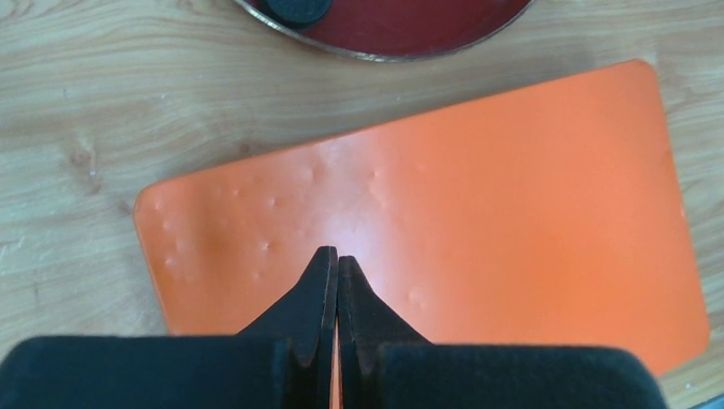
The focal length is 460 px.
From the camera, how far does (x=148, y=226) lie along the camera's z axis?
0.204m

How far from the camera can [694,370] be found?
405mm

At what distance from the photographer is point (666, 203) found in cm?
30.0

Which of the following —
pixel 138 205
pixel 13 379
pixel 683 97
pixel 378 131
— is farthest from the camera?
pixel 683 97

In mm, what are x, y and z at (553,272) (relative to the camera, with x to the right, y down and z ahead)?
(110, 39, 272)

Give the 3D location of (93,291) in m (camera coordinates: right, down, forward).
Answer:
(-0.154, 0.050, 0.256)

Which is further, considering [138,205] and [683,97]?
[683,97]

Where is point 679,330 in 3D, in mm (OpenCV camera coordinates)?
(205, 81, 307)

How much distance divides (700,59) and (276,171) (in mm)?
394

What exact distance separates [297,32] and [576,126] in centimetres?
17.5

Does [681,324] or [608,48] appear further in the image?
[608,48]

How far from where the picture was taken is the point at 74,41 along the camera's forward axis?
0.252 meters

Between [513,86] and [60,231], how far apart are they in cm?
31.3

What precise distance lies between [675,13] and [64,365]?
49.3 cm

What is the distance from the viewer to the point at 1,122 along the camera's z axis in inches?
9.46

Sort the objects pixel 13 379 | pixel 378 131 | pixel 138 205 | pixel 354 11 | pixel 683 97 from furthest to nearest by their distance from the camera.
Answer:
pixel 683 97
pixel 354 11
pixel 378 131
pixel 138 205
pixel 13 379

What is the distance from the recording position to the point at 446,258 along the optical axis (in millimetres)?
250

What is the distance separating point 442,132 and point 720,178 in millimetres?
315

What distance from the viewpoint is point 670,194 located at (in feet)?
0.988

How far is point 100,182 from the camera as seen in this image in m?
0.257

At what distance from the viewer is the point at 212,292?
8.40 inches

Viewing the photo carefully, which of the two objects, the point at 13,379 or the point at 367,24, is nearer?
the point at 13,379

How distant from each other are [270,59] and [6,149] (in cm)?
15.7
